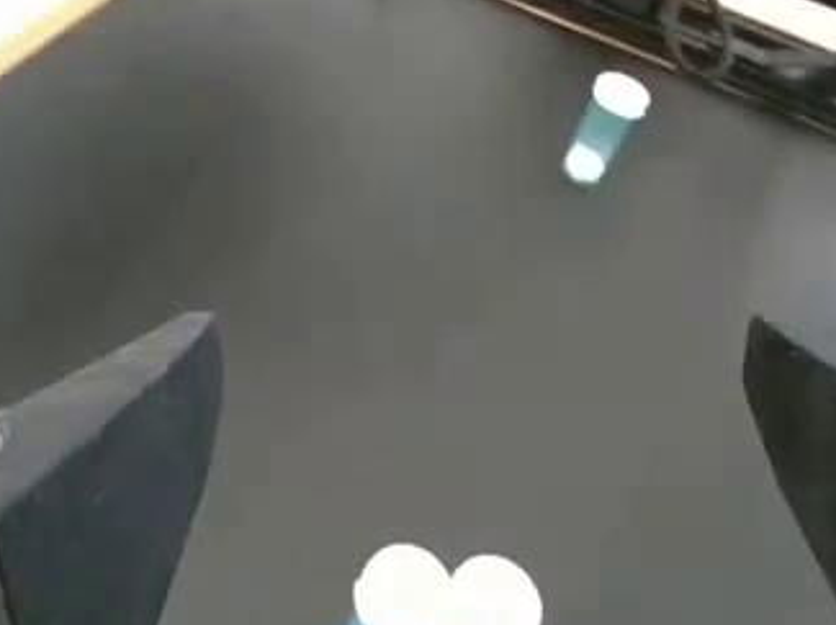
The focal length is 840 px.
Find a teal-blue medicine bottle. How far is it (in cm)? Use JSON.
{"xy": [618, 101], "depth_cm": 44.3}
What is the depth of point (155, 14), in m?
0.507
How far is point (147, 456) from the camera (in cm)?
8.4
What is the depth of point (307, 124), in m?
0.467
